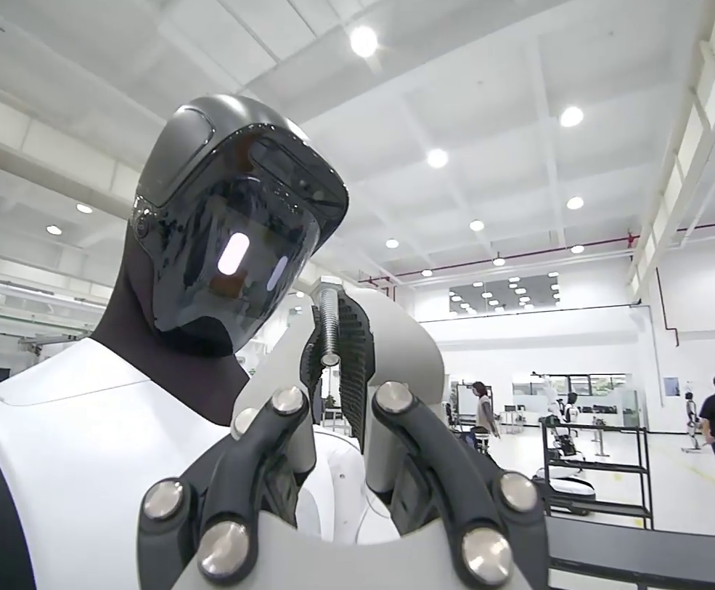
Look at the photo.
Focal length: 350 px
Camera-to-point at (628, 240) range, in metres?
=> I'd estimate 6.10 m.
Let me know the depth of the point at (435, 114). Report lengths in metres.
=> Depth: 4.12 m.
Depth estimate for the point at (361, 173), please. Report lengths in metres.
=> Roughly 4.87 m from the viewpoint.
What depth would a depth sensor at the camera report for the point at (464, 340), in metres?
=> 7.08 m.
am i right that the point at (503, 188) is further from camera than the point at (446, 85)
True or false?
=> true
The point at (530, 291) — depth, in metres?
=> The point at (530, 291) sits about 6.93 m away.
